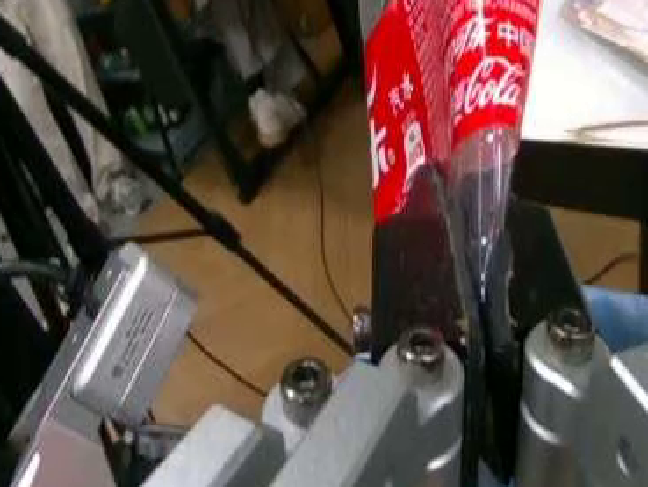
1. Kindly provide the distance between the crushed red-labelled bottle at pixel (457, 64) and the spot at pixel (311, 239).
1.73 m.
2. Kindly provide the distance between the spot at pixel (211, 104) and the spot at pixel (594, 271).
1.33 m.
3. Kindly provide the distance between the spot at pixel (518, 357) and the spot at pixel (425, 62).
0.06 m.
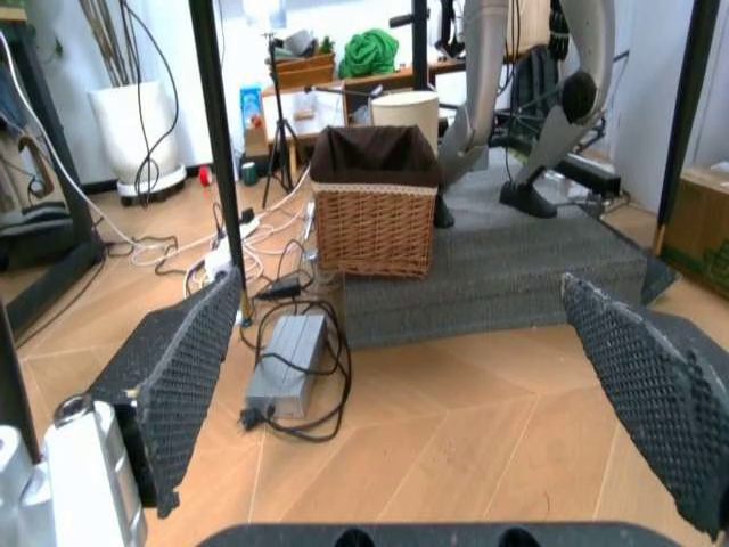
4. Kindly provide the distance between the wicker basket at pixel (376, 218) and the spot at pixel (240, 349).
0.48 m.
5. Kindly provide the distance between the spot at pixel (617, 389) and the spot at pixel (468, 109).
0.96 m.
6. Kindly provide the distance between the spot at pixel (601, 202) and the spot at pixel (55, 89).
3.10 m.
